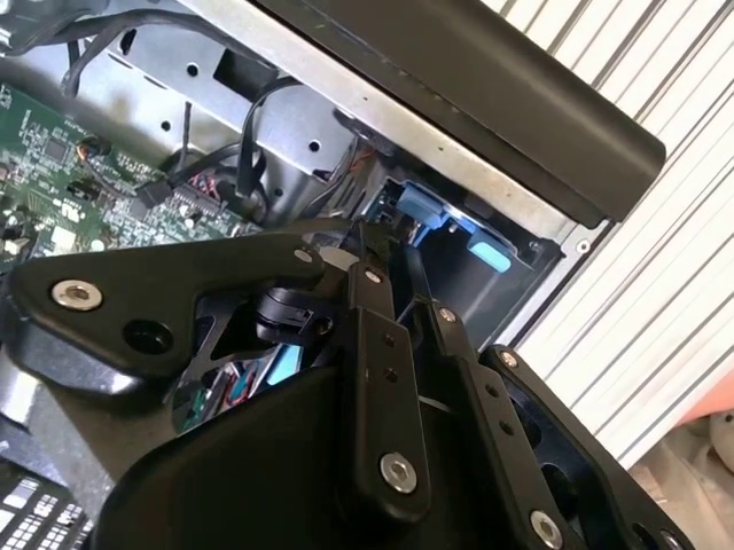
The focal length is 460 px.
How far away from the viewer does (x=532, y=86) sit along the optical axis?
0.139 metres

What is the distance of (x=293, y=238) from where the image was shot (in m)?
0.114

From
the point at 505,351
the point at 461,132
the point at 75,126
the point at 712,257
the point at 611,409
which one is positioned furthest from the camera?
the point at 611,409

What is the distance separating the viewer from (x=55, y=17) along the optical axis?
16.1 centimetres

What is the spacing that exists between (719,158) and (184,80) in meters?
0.347

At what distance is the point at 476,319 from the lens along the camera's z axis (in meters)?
0.204

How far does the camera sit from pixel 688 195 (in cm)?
32.2

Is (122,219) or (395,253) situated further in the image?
(122,219)

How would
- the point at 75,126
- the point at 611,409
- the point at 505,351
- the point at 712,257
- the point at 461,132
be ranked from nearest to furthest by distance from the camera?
the point at 505,351, the point at 461,132, the point at 75,126, the point at 712,257, the point at 611,409

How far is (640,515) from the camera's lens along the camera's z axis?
0.080 m

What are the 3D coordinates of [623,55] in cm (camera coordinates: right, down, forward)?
(16.6, -14.1, 29.0)

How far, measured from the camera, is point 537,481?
0.237ft

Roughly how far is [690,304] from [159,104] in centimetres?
41.4

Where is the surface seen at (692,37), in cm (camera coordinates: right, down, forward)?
(20.8, -15.1, 28.7)

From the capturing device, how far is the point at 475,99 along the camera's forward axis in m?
0.138

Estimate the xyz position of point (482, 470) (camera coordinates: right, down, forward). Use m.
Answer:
(0.019, 0.032, 0.073)

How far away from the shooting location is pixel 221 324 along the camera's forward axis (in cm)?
9.4

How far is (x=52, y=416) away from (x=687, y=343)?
0.434 metres

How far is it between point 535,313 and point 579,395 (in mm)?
261

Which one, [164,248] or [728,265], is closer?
[164,248]

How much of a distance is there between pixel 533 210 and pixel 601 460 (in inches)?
3.40

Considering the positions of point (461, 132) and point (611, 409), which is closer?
point (461, 132)

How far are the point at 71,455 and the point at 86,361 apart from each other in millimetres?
13
